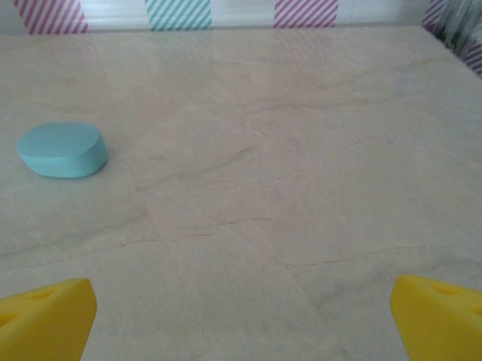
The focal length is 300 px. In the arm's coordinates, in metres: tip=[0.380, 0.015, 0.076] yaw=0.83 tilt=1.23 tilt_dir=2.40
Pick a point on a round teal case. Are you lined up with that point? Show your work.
Round teal case: pixel (61, 150)
Spot straight below the gripper: (243, 351)
Gap right in the image ≈ -0.125 m
Gap up in the image ≈ 0.119 m
Image right, in the arm's axes = (cos(yaw), sin(yaw)) = (cos(0.83), sin(0.83)) = (0.675, 0.738)
Image up, in the arm's axes = (-sin(yaw), cos(yaw)) = (-0.738, 0.675)
Move = gap right * image right + gap up * image up = -0.125 * (0.675, 0.738) + 0.119 * (-0.738, 0.675) = (-0.172, -0.012) m
New position = tip + move = (0.380, 0.015) + (-0.172, -0.012) = (0.208, 0.003) m
Distance to move = sqrt((-0.172)^2 + (-0.012)^2) = 0.172 m
Lined up (within 0.02 m)? 0.172 >= 0.02, so no
